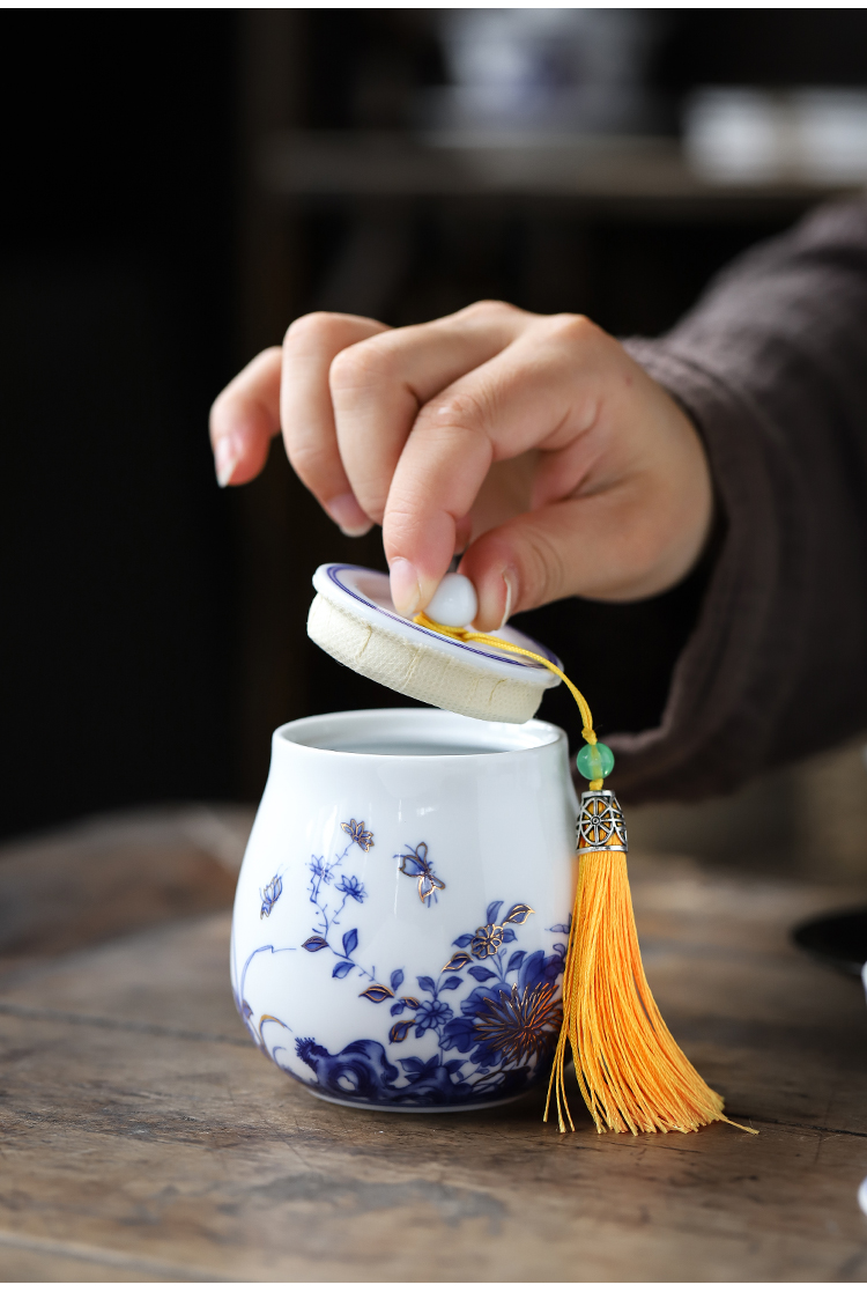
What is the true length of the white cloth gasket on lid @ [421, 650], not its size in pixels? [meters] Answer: 0.057 meters end to end.
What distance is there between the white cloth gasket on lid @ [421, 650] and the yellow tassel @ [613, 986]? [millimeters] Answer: My estimate is 95 millimeters.
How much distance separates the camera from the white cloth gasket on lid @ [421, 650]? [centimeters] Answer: The camera is 47.0 centimeters from the white cloth gasket on lid @ [421, 650].
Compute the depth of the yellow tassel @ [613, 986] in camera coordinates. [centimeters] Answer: It's roughly 49.4 centimeters from the lens.
